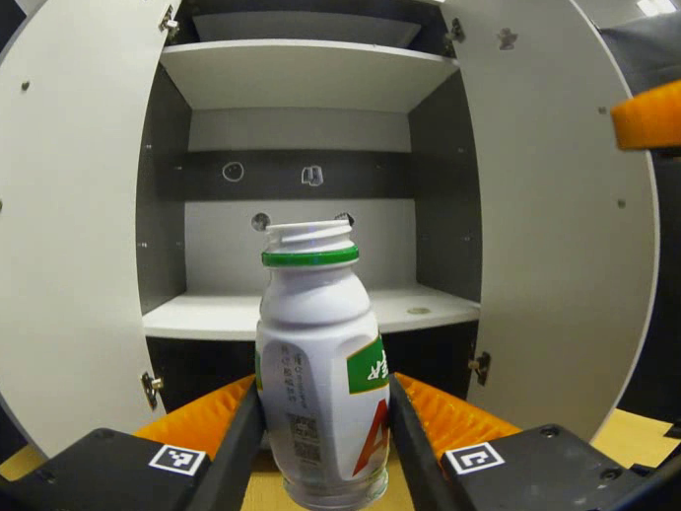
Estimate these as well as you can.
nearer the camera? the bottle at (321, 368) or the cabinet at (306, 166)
The bottle
